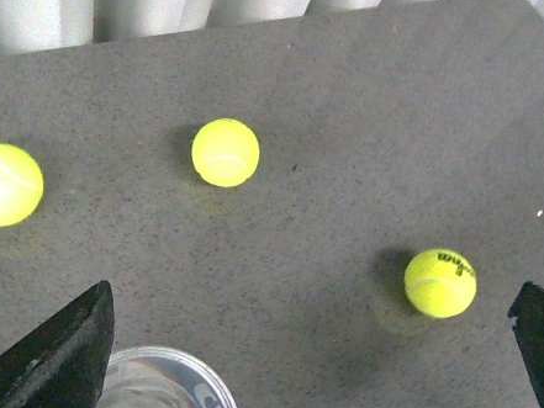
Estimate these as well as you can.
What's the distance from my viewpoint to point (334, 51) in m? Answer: 0.674 m.
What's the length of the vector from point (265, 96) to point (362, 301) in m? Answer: 0.265 m.
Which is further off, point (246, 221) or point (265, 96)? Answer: Point (265, 96).
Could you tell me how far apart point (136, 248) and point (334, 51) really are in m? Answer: 0.400 m.
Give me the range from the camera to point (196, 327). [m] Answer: 0.421 m.
